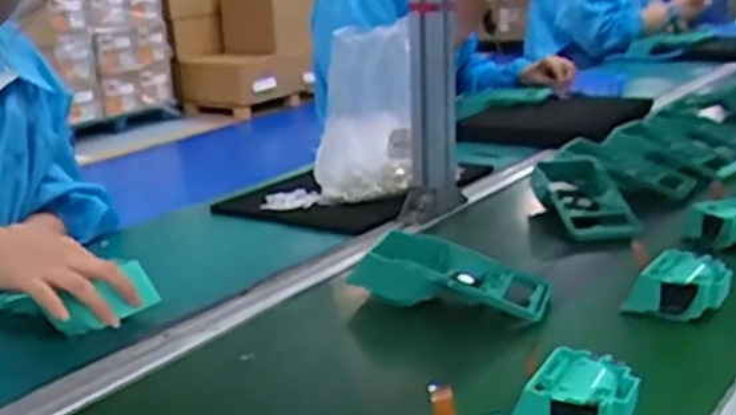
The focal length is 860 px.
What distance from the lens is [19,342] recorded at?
77.4 cm

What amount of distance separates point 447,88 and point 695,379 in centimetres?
45.5

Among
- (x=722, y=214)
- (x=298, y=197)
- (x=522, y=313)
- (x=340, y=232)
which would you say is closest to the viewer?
(x=522, y=313)

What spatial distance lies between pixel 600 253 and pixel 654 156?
1.078ft

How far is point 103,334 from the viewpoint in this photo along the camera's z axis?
770 mm

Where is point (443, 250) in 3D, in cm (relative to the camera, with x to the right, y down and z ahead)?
(7.8, 4.5, 88.6)

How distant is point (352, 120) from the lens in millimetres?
1169

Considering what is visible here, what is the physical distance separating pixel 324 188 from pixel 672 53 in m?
1.74

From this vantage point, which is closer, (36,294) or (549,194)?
(36,294)

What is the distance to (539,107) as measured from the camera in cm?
165.5

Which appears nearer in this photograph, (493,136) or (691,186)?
(691,186)

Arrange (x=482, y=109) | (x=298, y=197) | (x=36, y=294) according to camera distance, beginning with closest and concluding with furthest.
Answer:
(x=36, y=294), (x=298, y=197), (x=482, y=109)

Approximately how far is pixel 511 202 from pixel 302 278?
36.3 cm

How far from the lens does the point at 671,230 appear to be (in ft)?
3.29

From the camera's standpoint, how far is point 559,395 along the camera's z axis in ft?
1.91

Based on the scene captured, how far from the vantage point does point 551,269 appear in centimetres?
101.3

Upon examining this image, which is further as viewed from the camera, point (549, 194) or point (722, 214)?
point (549, 194)

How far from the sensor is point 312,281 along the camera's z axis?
0.92 m

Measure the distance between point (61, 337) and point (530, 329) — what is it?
0.43 m

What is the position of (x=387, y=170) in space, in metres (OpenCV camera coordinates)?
(0.027, -0.050, 1.177)

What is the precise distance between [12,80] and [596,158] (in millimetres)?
758

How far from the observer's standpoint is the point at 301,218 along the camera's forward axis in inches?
44.28

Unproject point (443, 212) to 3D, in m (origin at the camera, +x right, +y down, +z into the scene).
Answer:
(0.097, 0.006, 1.107)
